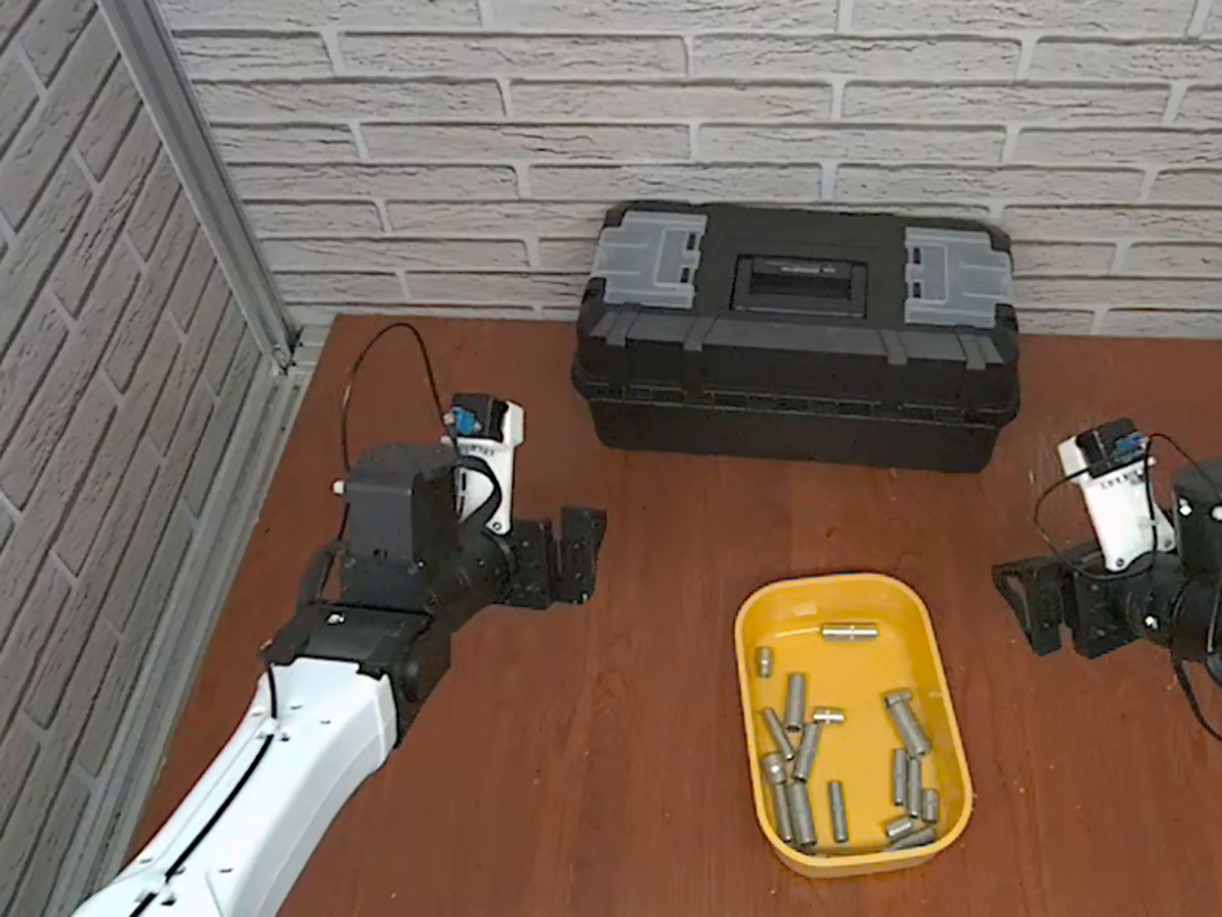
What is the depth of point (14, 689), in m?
0.835
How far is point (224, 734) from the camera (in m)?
0.946
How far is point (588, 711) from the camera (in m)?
0.966
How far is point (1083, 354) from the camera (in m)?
1.232
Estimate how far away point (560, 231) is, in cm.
116.1
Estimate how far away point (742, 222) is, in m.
1.107
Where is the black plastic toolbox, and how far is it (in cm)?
(726, 332), 100.6 cm
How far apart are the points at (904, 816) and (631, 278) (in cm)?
52.5
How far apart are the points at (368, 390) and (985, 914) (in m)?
0.795
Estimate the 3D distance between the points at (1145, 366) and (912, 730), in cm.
52.2
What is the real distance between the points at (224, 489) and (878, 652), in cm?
69.2
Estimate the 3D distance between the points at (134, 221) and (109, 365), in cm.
13.6
